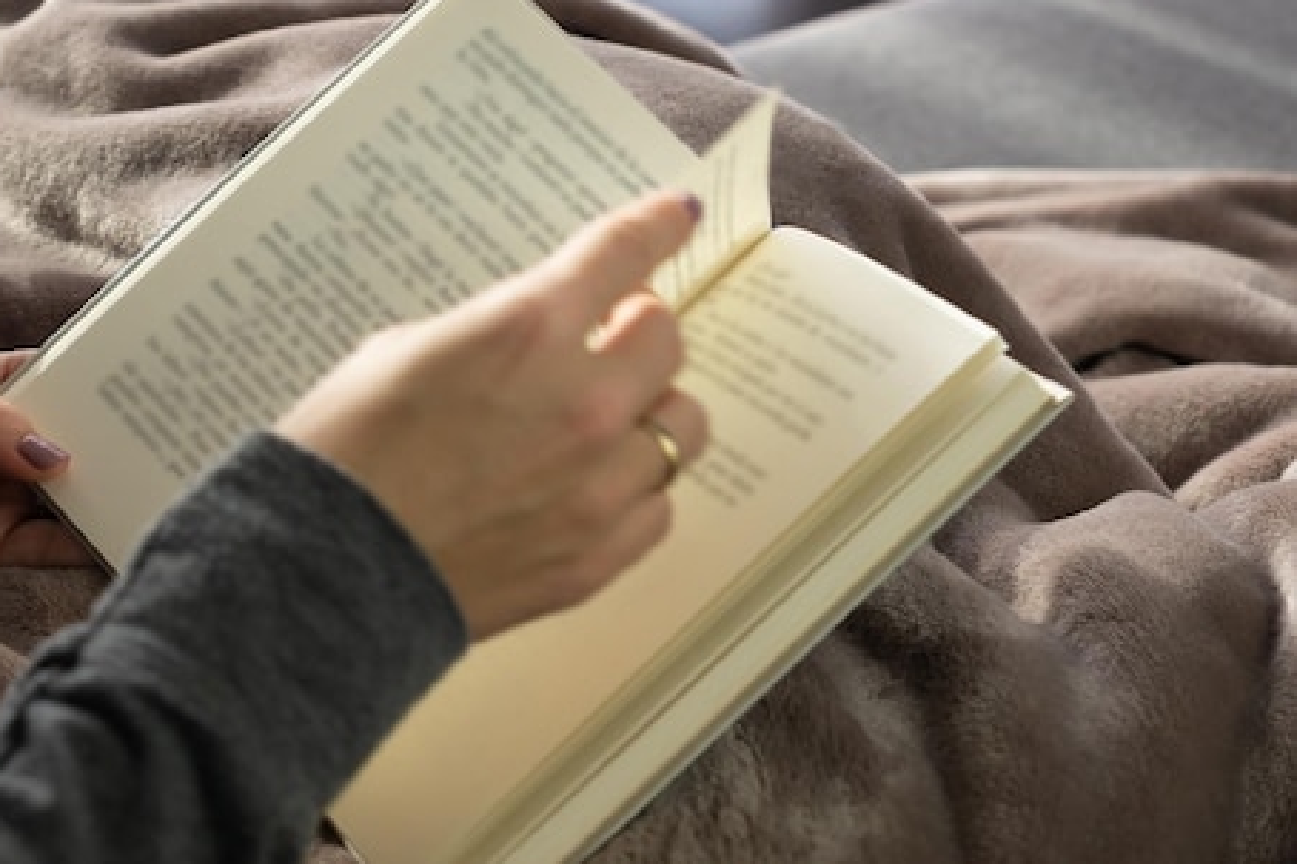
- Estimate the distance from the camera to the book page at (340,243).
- Depth: 0.851m.
